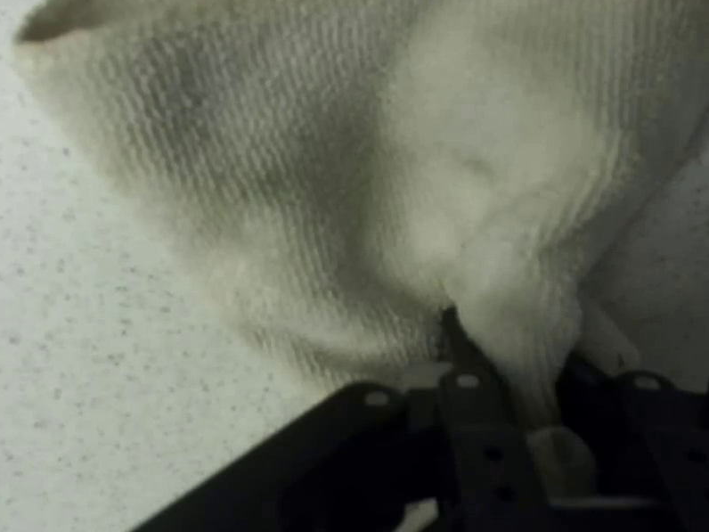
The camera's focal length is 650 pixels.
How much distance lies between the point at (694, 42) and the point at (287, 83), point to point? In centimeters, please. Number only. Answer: 8.7
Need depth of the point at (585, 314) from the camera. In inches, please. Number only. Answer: 6.4
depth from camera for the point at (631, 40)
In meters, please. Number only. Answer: 0.135
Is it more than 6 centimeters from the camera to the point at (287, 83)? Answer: yes
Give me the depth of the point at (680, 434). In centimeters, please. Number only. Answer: 10.2
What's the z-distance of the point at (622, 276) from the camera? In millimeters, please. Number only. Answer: 166
